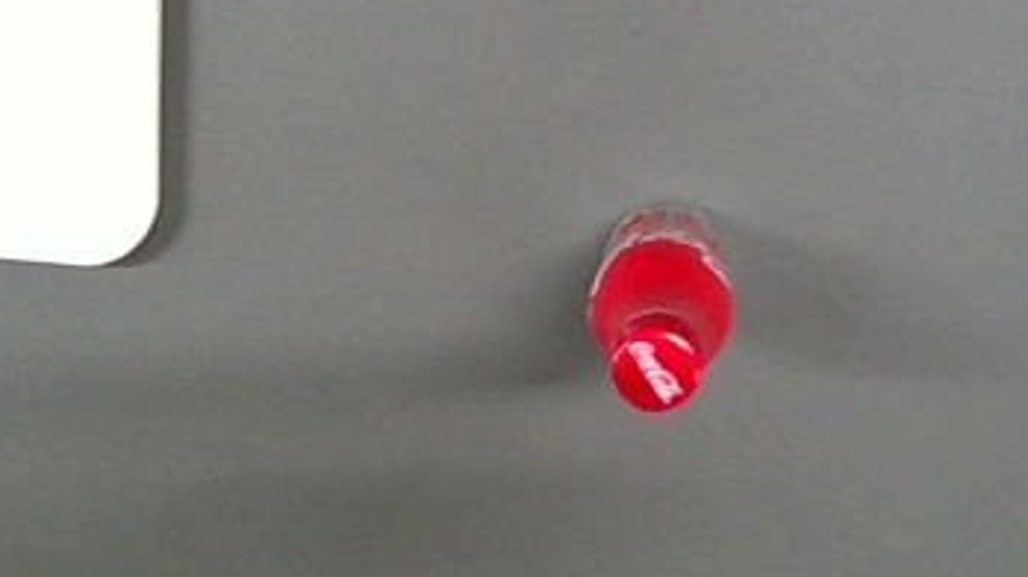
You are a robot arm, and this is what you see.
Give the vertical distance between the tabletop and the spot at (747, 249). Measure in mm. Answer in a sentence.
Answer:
It's 0 mm up.
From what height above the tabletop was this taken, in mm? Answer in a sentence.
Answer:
It's 507 mm up.
